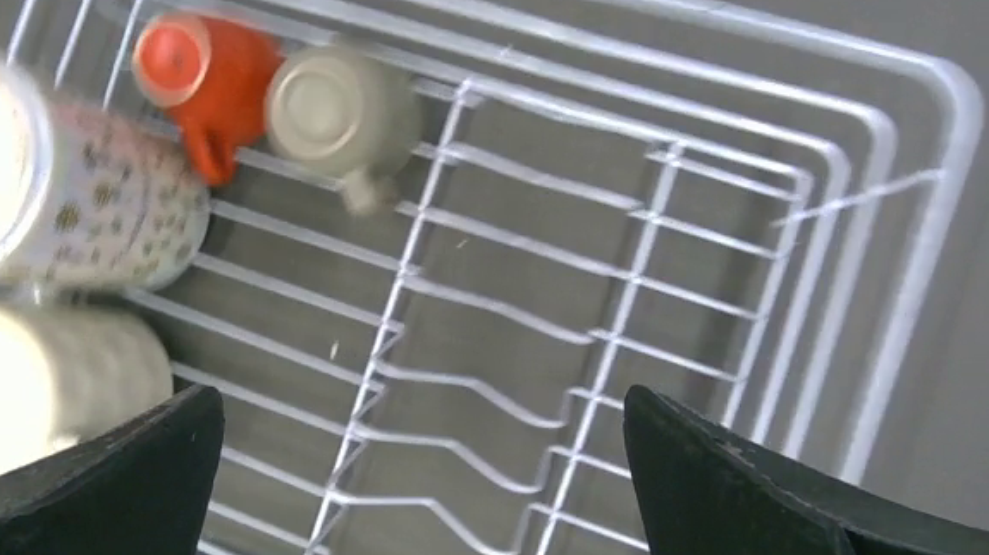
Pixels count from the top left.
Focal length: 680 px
[request] Looking at the picture, would you say the cream mug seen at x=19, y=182 is left or right of the handle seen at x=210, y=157?
[reply] Left
[request] Advancing 260 mm: do the gripper fingertips stop short of the handle?
[reply] No
